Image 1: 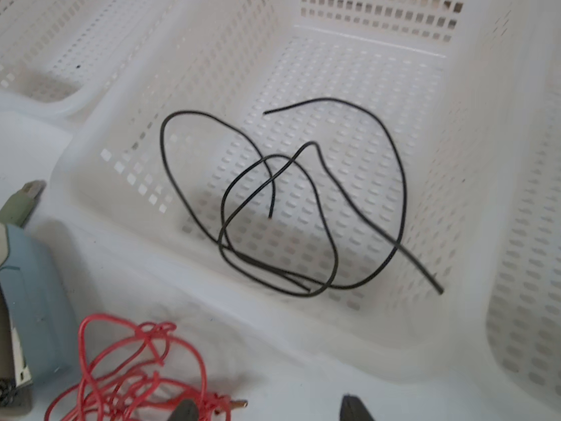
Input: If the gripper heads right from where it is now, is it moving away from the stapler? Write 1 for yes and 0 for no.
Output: 1
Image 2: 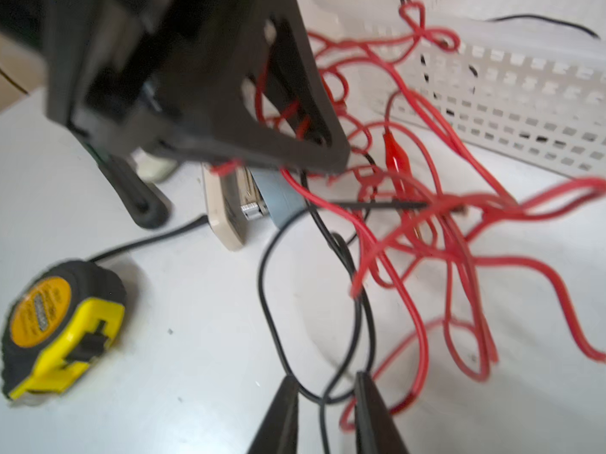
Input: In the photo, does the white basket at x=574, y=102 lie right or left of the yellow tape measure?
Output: right
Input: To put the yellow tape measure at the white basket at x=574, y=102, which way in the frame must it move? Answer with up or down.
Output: up
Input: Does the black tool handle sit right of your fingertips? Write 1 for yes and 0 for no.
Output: 0
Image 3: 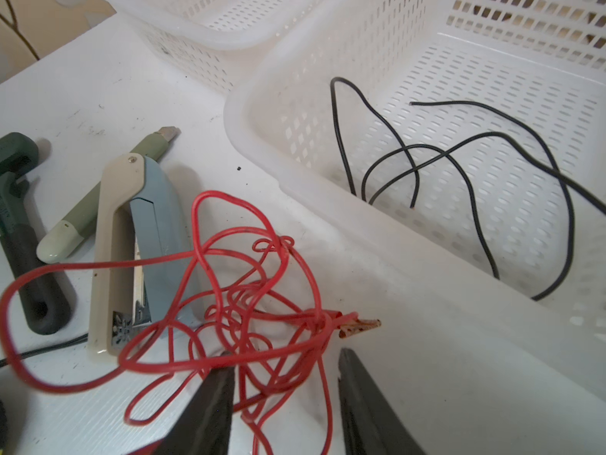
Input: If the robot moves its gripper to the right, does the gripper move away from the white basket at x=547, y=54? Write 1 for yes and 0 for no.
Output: 0
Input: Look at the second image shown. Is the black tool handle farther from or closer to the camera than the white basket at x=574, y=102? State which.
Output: farther
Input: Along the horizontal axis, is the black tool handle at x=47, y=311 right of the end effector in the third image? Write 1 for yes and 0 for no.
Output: 0
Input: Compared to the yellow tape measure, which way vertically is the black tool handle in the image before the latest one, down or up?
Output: up
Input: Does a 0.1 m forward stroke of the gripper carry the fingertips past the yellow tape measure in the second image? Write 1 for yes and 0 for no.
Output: 1
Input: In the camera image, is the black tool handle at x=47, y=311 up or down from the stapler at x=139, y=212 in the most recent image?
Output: down
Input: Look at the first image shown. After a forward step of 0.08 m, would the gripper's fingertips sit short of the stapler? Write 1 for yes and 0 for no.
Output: 1
